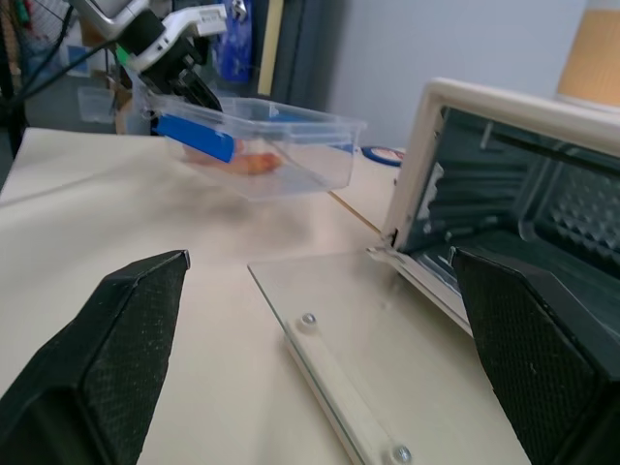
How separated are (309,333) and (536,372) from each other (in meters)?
0.21

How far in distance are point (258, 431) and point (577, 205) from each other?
0.40m

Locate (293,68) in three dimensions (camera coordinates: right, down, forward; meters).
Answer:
(-0.032, -0.446, 1.043)

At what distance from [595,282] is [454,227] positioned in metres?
0.15

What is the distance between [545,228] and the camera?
430 millimetres

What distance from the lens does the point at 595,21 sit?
0.30 meters

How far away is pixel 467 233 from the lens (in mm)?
407

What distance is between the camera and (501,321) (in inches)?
3.06

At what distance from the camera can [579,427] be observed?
0.189 ft

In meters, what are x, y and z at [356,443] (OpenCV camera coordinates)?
(0.028, 0.115, 0.206)

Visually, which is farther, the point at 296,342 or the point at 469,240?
the point at 469,240

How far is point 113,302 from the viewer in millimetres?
68

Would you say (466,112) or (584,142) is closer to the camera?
(584,142)

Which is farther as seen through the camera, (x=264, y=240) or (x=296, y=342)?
(x=264, y=240)

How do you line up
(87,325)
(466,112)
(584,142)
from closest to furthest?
(87,325)
(584,142)
(466,112)

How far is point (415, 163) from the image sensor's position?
335 millimetres

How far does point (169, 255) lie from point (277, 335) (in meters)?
0.20

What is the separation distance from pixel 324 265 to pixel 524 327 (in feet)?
1.04

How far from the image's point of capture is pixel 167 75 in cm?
39.9

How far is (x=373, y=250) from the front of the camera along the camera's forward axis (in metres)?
0.36

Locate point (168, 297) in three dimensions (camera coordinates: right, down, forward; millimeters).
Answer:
(-31, 15, 87)

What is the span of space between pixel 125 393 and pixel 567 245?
48.3 cm

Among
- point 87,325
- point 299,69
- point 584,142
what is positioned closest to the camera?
point 87,325
